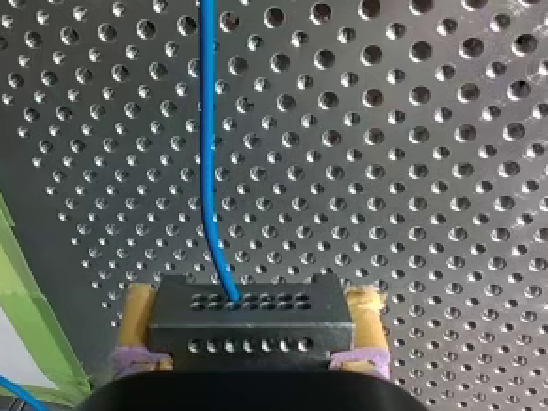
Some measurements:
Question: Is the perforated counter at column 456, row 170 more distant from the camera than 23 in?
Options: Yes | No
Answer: No

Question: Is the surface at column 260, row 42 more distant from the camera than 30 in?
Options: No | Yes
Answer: No

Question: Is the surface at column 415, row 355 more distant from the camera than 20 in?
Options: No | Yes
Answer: No

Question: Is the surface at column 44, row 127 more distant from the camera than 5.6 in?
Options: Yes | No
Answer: Yes

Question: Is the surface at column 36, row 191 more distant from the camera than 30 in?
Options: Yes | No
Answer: No

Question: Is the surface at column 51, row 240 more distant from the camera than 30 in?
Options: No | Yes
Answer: No

